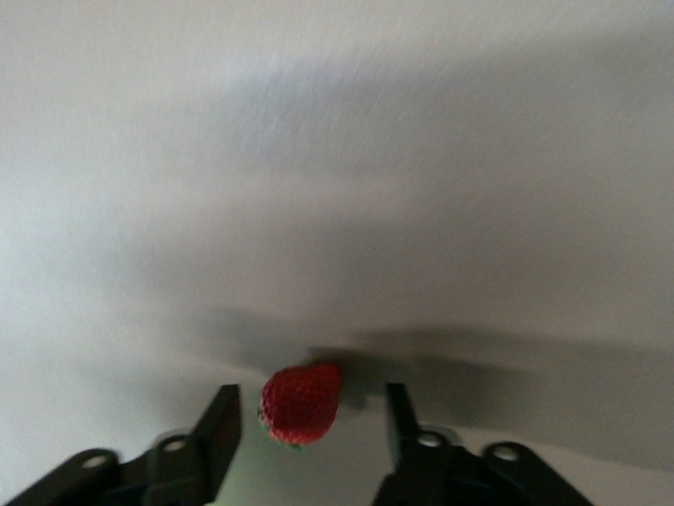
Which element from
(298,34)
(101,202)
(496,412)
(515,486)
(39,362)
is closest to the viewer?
(515,486)

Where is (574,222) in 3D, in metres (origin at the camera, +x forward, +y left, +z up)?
(0.105, -0.061, 0.008)

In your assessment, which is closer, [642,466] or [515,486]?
[515,486]

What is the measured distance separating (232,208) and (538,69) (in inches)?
4.47

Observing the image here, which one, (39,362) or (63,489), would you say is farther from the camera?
(39,362)

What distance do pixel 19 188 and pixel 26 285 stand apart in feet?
0.279

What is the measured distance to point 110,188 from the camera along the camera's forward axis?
0.193 m

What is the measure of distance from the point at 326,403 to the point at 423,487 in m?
0.068

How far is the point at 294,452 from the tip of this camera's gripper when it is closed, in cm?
6.1

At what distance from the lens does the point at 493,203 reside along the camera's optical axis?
0.370 ft

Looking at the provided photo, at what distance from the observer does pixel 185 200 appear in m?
0.172

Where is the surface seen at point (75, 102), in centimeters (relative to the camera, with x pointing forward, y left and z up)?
(18.0, 11.8, 6.8)

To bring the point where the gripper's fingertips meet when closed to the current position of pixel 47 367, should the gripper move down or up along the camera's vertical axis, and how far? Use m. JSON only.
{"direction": "down", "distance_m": 0.031}

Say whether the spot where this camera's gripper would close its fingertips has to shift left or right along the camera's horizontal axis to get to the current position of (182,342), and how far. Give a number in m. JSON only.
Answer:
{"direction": "left", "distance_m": 0.073}

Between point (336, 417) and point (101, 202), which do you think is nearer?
point (336, 417)

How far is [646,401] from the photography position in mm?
115

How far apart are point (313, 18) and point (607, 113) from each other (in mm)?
80

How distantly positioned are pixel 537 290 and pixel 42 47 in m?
0.218

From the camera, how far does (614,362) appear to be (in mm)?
115

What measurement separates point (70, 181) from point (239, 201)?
0.369 ft

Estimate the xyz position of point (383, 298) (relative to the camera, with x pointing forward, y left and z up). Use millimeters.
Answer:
(144, -16, -16)

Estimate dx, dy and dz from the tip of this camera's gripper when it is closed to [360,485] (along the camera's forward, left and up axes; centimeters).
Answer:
(2.8, -2.1, -4.9)

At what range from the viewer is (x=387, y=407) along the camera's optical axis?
0.531ft

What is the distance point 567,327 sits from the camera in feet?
0.384

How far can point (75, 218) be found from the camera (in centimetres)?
21.9

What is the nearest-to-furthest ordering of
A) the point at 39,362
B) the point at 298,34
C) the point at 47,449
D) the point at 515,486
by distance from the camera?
the point at 515,486 → the point at 298,34 → the point at 39,362 → the point at 47,449

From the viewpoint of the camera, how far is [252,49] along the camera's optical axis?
0.128m
